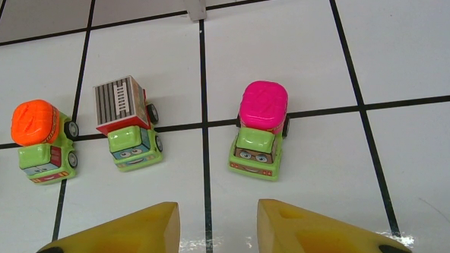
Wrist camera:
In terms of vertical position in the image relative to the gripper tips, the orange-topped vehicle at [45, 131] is further up.
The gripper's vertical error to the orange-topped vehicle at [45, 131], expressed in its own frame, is 25 millimetres down.
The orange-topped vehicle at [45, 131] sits 186 millimetres from the camera.
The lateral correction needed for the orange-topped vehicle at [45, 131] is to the left.
